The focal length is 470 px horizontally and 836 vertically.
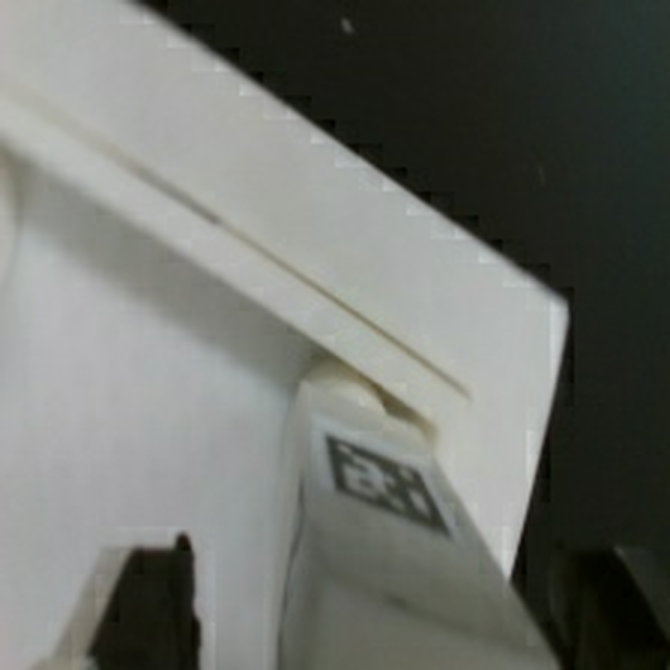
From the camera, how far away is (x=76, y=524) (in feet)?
0.46

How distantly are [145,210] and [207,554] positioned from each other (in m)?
0.06

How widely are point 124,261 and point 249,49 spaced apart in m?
0.05

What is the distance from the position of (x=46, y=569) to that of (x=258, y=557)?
0.203 feet

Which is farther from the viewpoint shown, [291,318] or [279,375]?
[279,375]

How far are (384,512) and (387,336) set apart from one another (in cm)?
4.5

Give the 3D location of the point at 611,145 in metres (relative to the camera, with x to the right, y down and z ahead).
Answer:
(0.086, -0.033, 0.150)

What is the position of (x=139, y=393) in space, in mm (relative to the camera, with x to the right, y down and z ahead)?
(-59, 10, 139)

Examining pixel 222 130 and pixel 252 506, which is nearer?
pixel 222 130

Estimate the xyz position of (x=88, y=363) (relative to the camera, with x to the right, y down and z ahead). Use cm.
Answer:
(-7.2, 0.5, 13.7)

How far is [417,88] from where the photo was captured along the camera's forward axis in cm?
14.4

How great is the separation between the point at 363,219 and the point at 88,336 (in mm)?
82

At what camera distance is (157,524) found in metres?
0.14

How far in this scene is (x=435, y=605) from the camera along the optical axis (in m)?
0.06

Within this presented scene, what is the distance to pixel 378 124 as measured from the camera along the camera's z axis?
14.3 centimetres

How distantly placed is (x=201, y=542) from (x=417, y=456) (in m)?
0.07

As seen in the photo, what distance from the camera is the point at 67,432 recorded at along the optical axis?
13.7cm

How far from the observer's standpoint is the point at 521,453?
12.3 centimetres

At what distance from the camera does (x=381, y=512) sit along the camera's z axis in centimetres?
7.7

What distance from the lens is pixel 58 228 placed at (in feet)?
0.44
